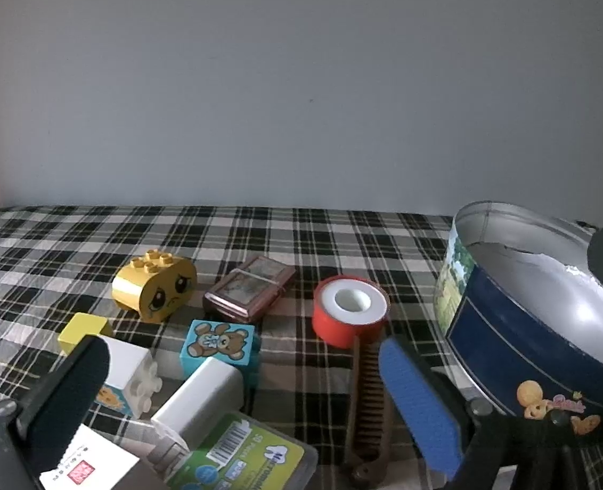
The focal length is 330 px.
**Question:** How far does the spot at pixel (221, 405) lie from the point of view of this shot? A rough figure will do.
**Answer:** The camera is separated from the spot at pixel (221, 405) by 14 cm.

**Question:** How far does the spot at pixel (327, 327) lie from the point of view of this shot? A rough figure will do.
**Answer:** The camera is separated from the spot at pixel (327, 327) by 22 cm.

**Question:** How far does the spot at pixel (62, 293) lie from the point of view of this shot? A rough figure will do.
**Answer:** The camera is separated from the spot at pixel (62, 293) by 23 cm.

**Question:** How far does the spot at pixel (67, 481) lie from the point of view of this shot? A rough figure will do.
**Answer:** The camera is separated from the spot at pixel (67, 481) by 7 cm.

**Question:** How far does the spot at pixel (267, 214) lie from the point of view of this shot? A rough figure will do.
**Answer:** The camera is separated from the spot at pixel (267, 214) by 40 cm.

